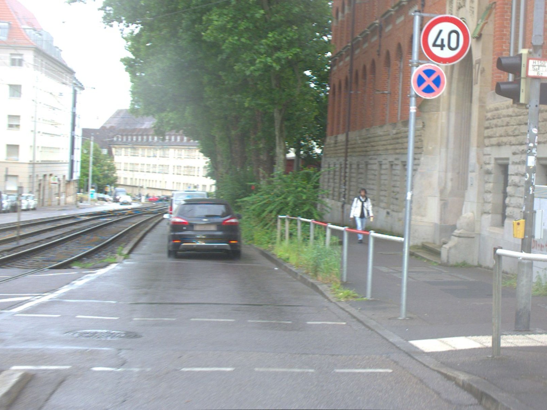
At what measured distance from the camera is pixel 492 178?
78.6 feet

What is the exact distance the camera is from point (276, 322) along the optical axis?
14187mm

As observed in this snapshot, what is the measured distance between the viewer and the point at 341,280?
63.3ft

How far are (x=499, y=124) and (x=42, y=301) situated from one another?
37.6ft

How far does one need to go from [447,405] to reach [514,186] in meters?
15.4

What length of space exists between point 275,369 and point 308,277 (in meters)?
11.6

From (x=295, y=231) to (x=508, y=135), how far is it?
814 cm

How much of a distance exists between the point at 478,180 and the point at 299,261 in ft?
17.3

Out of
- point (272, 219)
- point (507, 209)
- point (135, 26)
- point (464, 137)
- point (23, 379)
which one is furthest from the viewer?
point (135, 26)

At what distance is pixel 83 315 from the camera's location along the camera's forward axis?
45.6 feet

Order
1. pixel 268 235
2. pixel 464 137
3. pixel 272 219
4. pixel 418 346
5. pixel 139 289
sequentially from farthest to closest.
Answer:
1. pixel 272 219
2. pixel 268 235
3. pixel 464 137
4. pixel 139 289
5. pixel 418 346

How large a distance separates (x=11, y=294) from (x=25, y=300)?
2.87 feet

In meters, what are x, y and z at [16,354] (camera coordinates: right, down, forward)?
(-2.34, 1.35, 10.72)

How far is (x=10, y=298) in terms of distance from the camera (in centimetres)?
1585

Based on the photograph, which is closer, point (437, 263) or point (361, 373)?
point (361, 373)

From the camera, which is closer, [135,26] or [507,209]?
[507,209]

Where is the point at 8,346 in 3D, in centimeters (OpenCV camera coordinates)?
(-250, 132, 1107)

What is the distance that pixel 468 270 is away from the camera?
23066mm

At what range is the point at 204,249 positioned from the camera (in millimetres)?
28528

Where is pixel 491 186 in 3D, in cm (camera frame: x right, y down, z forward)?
(446, -37, 2394)

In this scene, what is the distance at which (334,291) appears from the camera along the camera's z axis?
18.2 metres

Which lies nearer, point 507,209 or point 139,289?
point 139,289

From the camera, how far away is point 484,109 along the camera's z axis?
2439 centimetres
